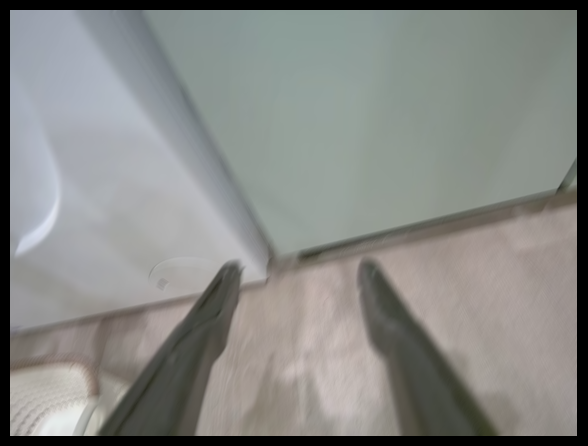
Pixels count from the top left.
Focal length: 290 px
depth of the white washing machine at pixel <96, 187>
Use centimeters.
about 28.6 centimetres

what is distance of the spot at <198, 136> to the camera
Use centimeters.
about 27.4 centimetres

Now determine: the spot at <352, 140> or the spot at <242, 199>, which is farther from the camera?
the spot at <242, 199>

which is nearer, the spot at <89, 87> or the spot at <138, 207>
the spot at <89, 87>

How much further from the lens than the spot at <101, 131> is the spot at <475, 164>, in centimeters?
about 8.8 centimetres

